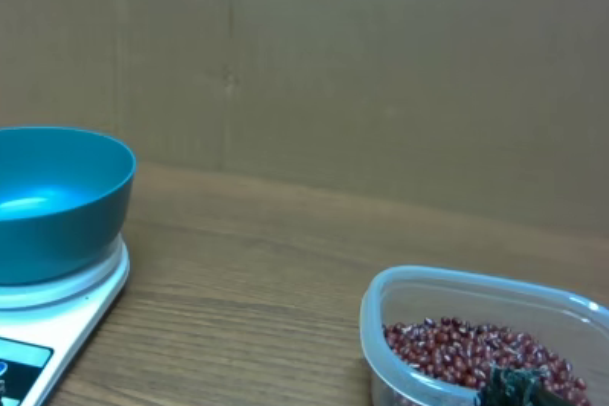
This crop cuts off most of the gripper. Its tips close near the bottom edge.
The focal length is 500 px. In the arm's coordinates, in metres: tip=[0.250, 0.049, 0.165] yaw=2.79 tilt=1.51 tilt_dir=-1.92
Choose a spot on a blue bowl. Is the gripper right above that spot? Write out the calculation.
Blue bowl: pixel (9, 194)
Spot straight below the gripper: below the picture
Error right in the picture ≈ -0.194 m
Error up in the picture ≈ 0.317 m
Picture right, in the arm's axes = (cos(yaw), sin(yaw)) = (cos(2.79), sin(2.79)) = (-0.939, 0.344)
Picture up, in the arm's axes = (-sin(yaw), cos(yaw)) = (-0.344, -0.939)
Move = error right × picture right + error up × picture up = -0.194 × (-0.939, 0.344) + 0.317 × (-0.344, -0.939) = (0.073, -0.364) m
Goal = tip + move = (0.250, 0.049) + (0.073, -0.364) = (0.323, -0.315) m
Distance to move = √(0.073² + (-0.364)²) = 0.371 m
Lined up (within 0.02 m)? 0.371 ≥ 0.02, so no
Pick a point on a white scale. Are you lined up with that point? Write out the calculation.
White scale: pixel (9, 328)
Spot straight below the gripper: below the picture
Error right in the picture ≈ -0.142 m
Error up in the picture ≈ 0.184 m
Picture right, in the arm's axes = (cos(yaw), sin(yaw)) = (cos(2.79), sin(2.79)) = (-0.939, 0.344)
Picture up, in the arm's axes = (-sin(yaw), cos(yaw)) = (-0.344, -0.939)
Move = error right × picture right + error up × picture up = -0.142 × (-0.939, 0.344) + 0.184 × (-0.344, -0.939) = (0.070, -0.222) m
Goal = tip + move = (0.250, 0.049) + (0.070, -0.222) = (0.320, -0.173) m
Distance to move = √(0.070² + (-0.222)²) = 0.233 m
Lined up (within 0.02 m)? 0.233 ≥ 0.02, so no
